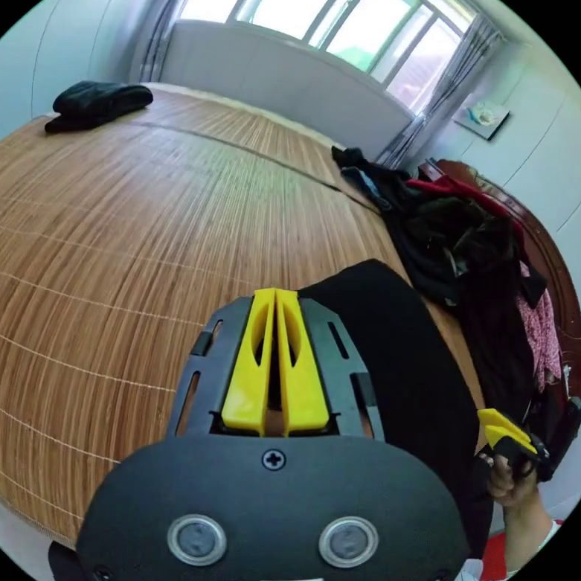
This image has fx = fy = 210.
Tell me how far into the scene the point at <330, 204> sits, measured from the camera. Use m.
0.507

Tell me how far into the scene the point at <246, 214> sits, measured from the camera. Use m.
0.326

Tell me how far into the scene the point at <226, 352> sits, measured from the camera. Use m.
0.080

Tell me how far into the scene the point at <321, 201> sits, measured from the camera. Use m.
0.489

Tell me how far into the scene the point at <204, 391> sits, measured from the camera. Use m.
0.064

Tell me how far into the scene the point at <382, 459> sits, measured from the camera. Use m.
0.044

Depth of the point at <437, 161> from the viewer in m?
1.546

